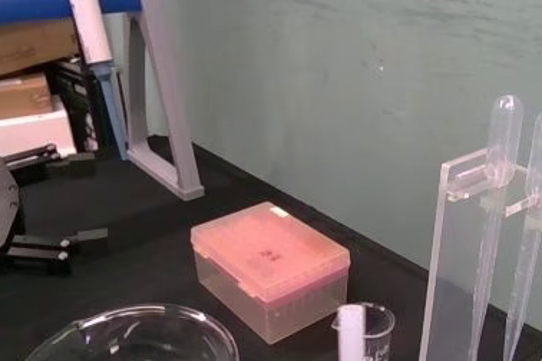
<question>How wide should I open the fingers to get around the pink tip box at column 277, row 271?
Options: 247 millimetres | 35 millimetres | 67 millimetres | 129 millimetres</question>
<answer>129 millimetres</answer>
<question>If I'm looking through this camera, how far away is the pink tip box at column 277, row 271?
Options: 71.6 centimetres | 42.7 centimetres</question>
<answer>42.7 centimetres</answer>
